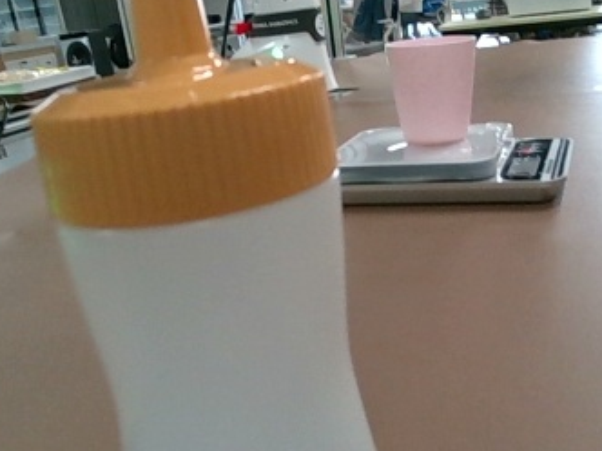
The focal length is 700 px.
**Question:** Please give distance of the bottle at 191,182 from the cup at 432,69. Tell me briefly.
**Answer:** It comes to 47.5 centimetres.

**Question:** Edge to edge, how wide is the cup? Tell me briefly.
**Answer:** It's about 6.5 centimetres across.

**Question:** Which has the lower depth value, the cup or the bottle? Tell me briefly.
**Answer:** Closer: the bottle

